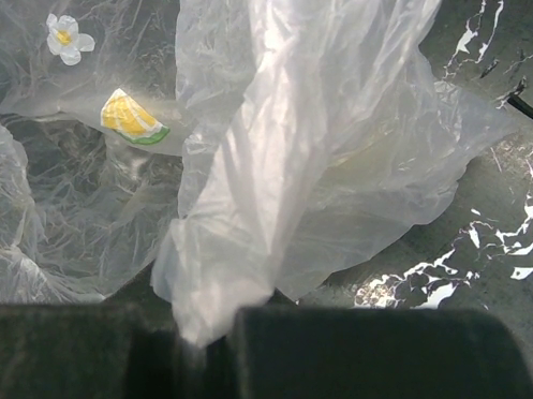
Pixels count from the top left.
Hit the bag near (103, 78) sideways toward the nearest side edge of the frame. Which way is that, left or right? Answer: left
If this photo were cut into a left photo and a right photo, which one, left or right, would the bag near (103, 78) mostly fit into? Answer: left
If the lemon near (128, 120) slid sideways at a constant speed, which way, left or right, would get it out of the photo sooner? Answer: left
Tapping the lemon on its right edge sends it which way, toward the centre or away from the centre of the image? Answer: away from the centre
